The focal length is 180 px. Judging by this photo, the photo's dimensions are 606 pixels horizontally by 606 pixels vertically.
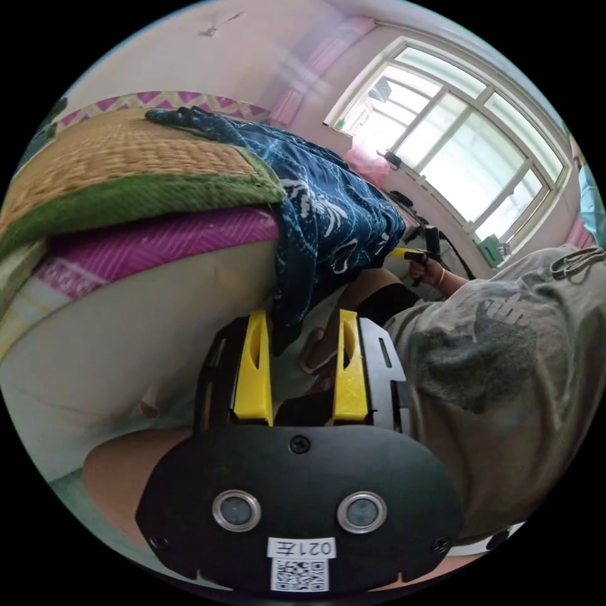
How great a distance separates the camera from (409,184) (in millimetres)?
1345

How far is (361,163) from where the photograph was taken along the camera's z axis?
1.16 meters

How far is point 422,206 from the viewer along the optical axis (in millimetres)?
1376

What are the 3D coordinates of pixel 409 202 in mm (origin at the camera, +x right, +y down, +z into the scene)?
(1026, -1051, 1397)

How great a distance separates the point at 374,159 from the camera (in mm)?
1131

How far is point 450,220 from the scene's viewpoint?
4.254ft

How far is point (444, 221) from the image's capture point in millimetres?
1321

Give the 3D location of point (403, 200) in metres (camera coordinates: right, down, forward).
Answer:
(0.963, -1.069, 1.399)

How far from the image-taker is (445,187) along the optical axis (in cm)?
126.7

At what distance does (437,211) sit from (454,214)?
23.0cm

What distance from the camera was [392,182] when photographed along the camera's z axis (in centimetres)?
140.1

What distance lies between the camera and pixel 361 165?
3.827ft

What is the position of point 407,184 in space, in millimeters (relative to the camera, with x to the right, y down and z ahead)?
(1029, -1258, 1358)
